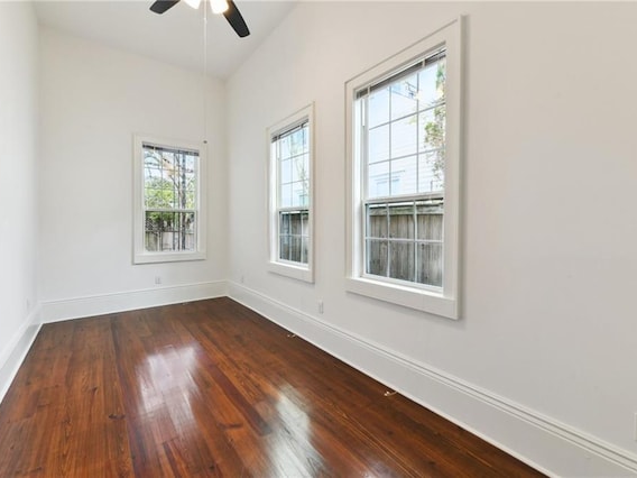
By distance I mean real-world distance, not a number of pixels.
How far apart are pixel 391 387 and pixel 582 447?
105 cm

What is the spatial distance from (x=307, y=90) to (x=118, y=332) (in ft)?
10.7

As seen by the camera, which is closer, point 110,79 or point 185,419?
point 185,419

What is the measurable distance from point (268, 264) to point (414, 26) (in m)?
2.74

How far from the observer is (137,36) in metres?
3.74

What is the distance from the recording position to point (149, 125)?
4.26 metres

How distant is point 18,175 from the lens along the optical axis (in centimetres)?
263

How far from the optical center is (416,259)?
2234 millimetres

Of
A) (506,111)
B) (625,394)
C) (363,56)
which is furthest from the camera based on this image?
(363,56)

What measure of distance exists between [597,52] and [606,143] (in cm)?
40

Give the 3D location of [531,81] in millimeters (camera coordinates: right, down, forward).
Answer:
(1044, -778, 1573)

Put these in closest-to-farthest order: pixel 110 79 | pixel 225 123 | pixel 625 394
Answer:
1. pixel 625 394
2. pixel 110 79
3. pixel 225 123

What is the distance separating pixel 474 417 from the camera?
1.78m

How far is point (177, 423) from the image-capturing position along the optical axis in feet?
5.85

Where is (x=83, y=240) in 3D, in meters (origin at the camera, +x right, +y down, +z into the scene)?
(-3.01, 0.02, 3.83)

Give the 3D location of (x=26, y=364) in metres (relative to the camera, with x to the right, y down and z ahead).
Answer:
(-2.47, 1.06, 2.52)

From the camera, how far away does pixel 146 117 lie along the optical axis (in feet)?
13.9

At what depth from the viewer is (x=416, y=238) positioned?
223 centimetres

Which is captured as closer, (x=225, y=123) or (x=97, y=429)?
(x=97, y=429)

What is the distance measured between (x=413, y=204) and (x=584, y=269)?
3.43 feet

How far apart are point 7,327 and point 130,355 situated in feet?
2.97

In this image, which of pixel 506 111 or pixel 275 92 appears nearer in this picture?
pixel 506 111

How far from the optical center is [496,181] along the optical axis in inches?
67.4
